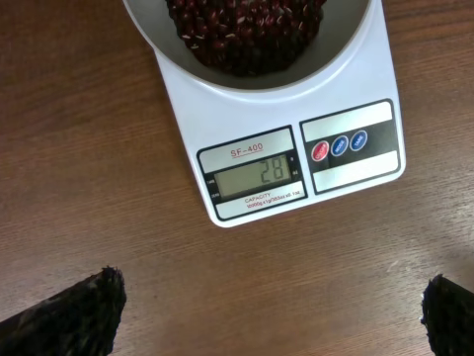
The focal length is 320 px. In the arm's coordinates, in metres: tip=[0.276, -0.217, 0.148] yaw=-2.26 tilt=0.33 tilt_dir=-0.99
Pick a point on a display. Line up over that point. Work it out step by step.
Display: at (267, 172)
Spot straight below the gripper: (259, 197)
Offset right in the image: about 0.005 m
Offset up in the image: about 0.019 m
Image right, in the arm's axes = (cos(yaw), sin(yaw)) = (cos(-2.26), sin(-2.26)) = (-0.636, -0.772)
Image up, in the arm's axes = (-sin(yaw), cos(yaw)) = (0.772, -0.636)
Move = offset right * image right + offset up * image up = 0.005 * (-0.636, -0.772) + 0.019 * (0.772, -0.636) = (0.011, -0.016) m
Target = tip + move = (0.276, -0.217) + (0.011, -0.016) = (0.287, -0.233) m
Distance to move = sqrt(0.011^2 + (-0.016)^2) = 0.019 m
Lined up before the move (within 0.02 m)? 0.019 < 0.02, so yes
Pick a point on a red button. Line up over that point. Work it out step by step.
Red button: at (322, 147)
Spot straight below the gripper: (259, 197)
Offset right in the image: about 0.045 m
Offset up in the image: about 0.037 m
Image right, in the arm's axes = (cos(yaw), sin(yaw)) = (cos(-2.26), sin(-2.26)) = (-0.636, -0.772)
Image up, in the arm's axes = (-sin(yaw), cos(yaw)) = (0.772, -0.636)
Move = offset right * image right + offset up * image up = 0.045 * (-0.636, -0.772) + 0.037 * (0.772, -0.636) = (0.000, -0.058) m
Target = tip + move = (0.276, -0.217) + (0.000, -0.058) = (0.276, -0.275) m
Distance to move = sqrt(0.000^2 + (-0.058)^2) = 0.058 m
Lined up before the move (within 0.02 m)? 0.058 >= 0.02, so no
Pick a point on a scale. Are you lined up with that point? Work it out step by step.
Scale: at (291, 133)
Spot straight below the gripper: (259, 197)
Offset right in the image: about 0.022 m
Offset up in the image: about 0.047 m
Image right, in the arm's axes = (cos(yaw), sin(yaw)) = (cos(-2.26), sin(-2.26)) = (-0.636, -0.772)
Image up, in the arm's axes = (-sin(yaw), cos(yaw)) = (0.772, -0.636)
Move = offset right * image right + offset up * image up = 0.022 * (-0.636, -0.772) + 0.047 * (0.772, -0.636) = (0.022, -0.047) m
Target = tip + move = (0.276, -0.217) + (0.022, -0.047) = (0.298, -0.264) m
Distance to move = sqrt(0.022^2 + (-0.047)^2) = 0.052 m
Lined up (within 0.02 m)? 0.052 >= 0.02, so no
